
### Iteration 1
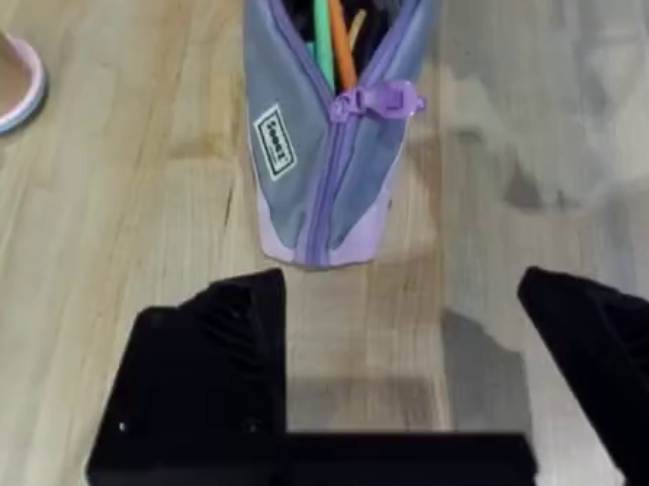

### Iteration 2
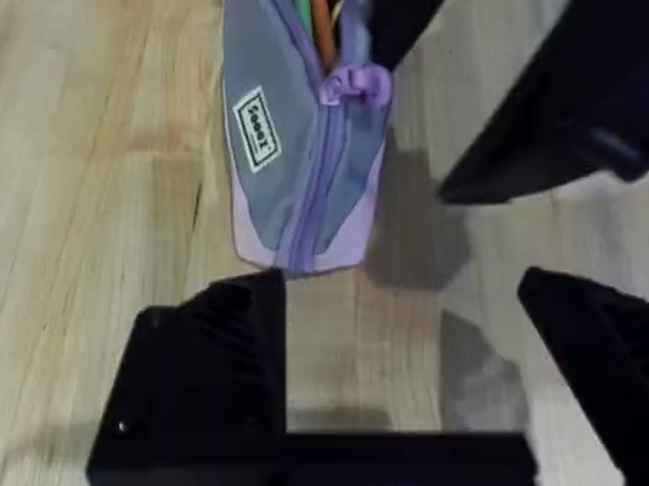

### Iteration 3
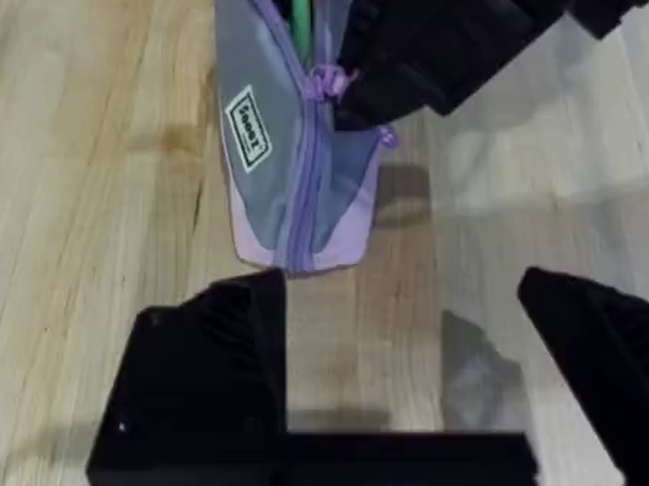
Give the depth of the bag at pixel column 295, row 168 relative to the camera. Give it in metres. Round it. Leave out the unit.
0.24
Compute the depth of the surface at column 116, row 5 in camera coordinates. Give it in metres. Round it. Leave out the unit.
0.35
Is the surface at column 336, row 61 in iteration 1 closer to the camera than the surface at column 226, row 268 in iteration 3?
nope
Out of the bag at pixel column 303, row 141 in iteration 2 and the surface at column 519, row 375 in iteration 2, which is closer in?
bag at pixel column 303, row 141 in iteration 2
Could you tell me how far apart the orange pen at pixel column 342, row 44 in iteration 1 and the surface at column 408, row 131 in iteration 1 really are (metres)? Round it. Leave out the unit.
0.07
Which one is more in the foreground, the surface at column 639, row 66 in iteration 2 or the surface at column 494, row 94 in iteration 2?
surface at column 639, row 66 in iteration 2
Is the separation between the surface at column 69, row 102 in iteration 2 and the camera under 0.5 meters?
yep
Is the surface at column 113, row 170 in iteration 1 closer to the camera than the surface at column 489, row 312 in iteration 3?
nope
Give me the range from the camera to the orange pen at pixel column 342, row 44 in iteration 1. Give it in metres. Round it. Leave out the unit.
0.33
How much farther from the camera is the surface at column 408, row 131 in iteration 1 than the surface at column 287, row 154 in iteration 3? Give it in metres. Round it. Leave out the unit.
0.12
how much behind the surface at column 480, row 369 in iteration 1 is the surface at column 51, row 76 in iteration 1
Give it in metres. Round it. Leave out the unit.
0.06
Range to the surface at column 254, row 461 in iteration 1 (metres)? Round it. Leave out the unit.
0.09
